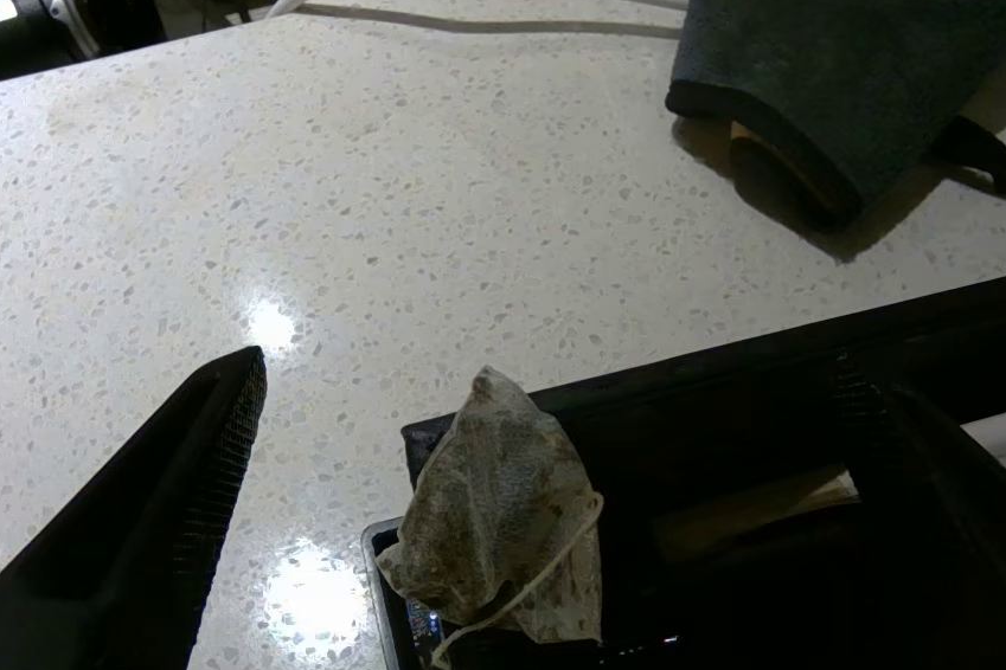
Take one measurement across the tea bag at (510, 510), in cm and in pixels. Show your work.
Actual span ≈ 3.4 cm
Endpoints: (399, 531), (596, 494)
Span in the image = sqrt((596 - 399)^2 + (531 - 494)^2) = 200 px
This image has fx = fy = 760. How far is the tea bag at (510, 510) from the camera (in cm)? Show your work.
Depth = focal length * actual span / span in the image = 760 * 3.4 / 200 = 12.9 cm
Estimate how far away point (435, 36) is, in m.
0.323
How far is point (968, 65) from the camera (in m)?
0.259
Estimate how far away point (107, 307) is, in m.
0.271
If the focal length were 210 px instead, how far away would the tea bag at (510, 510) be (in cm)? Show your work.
Depth = focal length * actual span / span in the image = 210 * 3.4 / 200 = 3.6 cm
